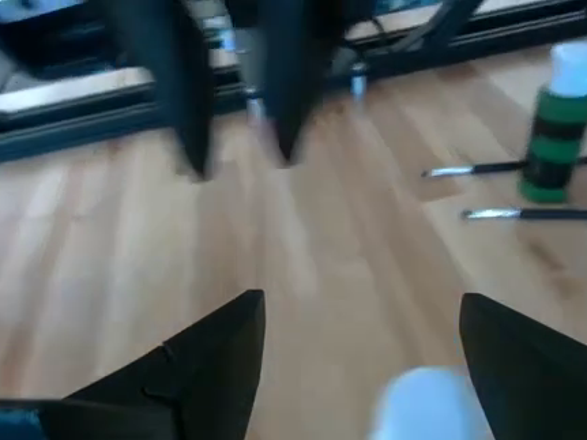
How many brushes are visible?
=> There are two brushes.
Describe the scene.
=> A light wooden surface is seen between black gripper fingers, with a green and black bottle and thin brushes at the right. A blurry white object sits near the bottom, and a dark frame runs across the top. Blurred dark prongs hang into view from above.
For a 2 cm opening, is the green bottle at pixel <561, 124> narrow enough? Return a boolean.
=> False
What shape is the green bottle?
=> It is roughly cylindrical.
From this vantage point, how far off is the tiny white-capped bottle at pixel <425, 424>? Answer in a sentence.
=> The distance from the camera to the tiny white-capped bottle at pixel <425, 424> comes out to 11.0 cm.
